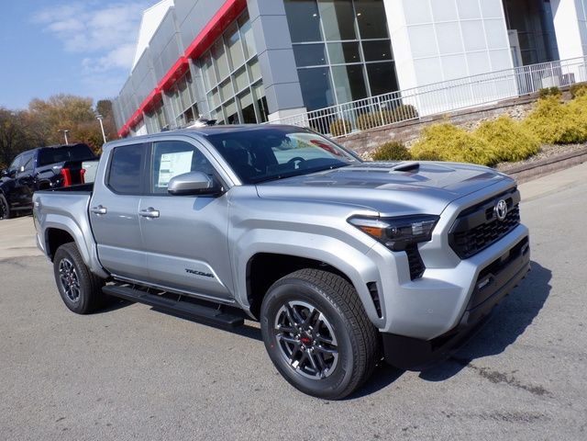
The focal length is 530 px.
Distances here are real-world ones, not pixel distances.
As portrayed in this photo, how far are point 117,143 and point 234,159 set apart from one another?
1.71 m

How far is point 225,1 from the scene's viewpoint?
20031mm

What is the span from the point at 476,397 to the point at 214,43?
74.7 ft

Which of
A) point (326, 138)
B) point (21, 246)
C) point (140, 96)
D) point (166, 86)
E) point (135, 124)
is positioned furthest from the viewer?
point (135, 124)

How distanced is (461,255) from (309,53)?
1744cm

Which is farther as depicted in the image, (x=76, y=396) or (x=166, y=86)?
(x=166, y=86)

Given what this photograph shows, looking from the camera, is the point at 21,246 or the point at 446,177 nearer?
the point at 446,177

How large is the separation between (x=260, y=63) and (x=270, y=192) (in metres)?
16.3

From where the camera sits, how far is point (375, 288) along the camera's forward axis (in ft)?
9.80

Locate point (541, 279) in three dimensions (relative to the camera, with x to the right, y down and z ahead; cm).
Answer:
(232, 55, 498)

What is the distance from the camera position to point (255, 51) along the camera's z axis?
19.5m

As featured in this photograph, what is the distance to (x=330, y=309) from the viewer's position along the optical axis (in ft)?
10.2

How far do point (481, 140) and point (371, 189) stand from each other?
8.89 meters

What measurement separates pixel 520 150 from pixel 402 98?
6.30 meters

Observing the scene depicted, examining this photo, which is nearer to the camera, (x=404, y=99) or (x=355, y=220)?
(x=355, y=220)

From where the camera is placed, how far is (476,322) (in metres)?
3.18

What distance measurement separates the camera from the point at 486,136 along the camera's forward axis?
1153 centimetres

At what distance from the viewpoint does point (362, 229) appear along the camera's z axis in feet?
9.83

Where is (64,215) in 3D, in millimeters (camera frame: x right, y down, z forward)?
(-2395, -53, 5578)

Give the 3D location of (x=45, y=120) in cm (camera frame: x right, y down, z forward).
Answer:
(-3287, -1319, 7062)

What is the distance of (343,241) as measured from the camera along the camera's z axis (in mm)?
3057

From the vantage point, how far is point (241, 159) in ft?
13.3

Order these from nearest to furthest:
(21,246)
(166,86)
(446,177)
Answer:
(446,177) → (21,246) → (166,86)
